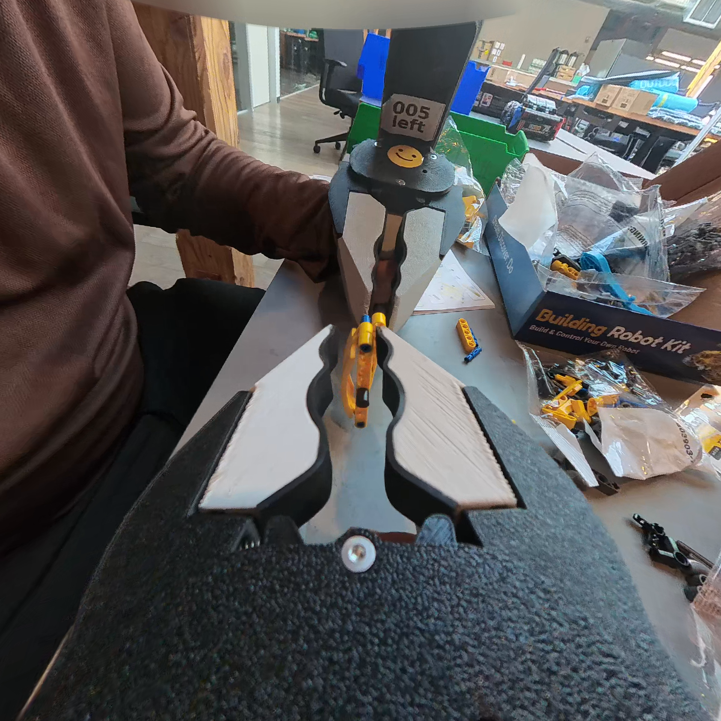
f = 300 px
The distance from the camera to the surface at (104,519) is 22.5 cm.
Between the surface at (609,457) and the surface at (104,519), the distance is 35.4 cm.
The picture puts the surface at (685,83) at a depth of 393.7 cm.
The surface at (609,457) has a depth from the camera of 19.1 cm.
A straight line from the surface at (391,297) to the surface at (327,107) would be 589.8 cm long.
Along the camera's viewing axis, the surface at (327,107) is 462.2 cm out.
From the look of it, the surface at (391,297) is 16.7 cm from the camera.
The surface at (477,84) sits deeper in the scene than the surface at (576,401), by 44.5 cm.
